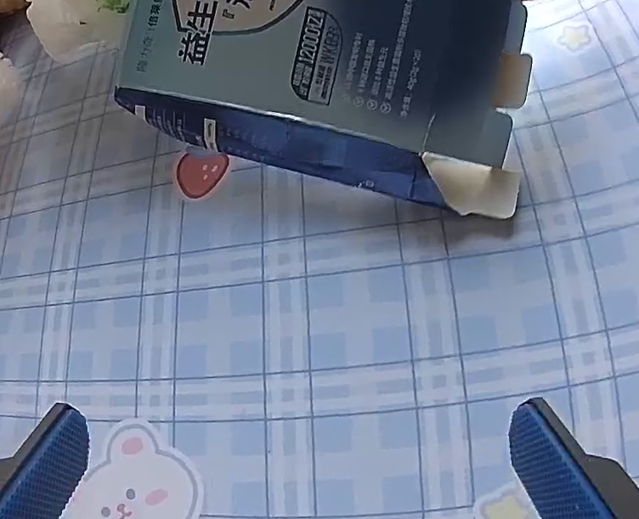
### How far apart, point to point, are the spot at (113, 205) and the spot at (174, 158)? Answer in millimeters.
~35 mm.

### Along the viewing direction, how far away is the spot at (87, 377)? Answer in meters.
~0.193 m.

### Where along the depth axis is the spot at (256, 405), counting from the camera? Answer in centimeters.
~17.6 cm.

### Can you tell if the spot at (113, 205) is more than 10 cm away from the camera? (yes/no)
Yes.

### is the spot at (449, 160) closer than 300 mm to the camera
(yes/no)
Yes.

